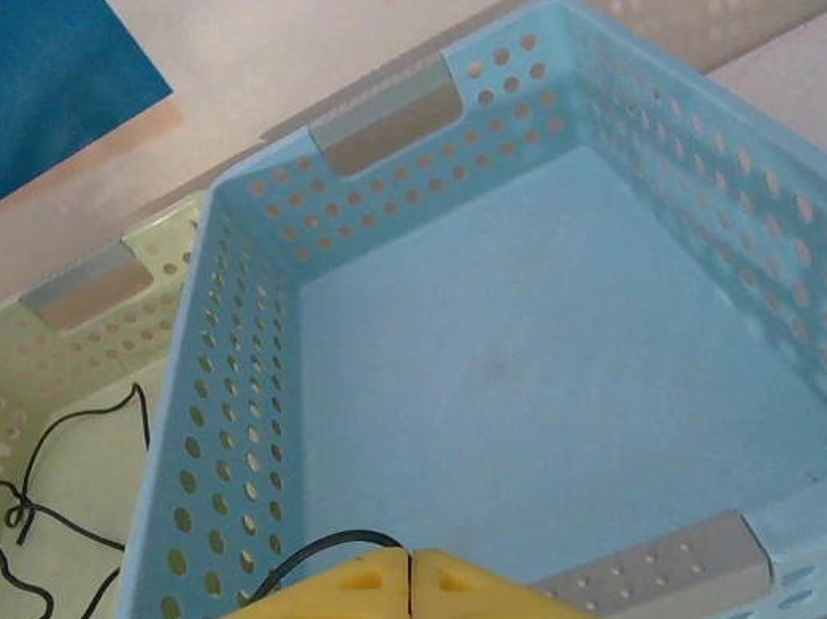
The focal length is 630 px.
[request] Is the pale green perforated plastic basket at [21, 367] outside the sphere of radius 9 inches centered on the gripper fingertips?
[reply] Yep.
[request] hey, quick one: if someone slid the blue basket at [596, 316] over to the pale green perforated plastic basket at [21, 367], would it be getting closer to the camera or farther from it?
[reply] Farther.
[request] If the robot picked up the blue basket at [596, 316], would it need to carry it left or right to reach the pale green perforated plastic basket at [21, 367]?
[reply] Left.
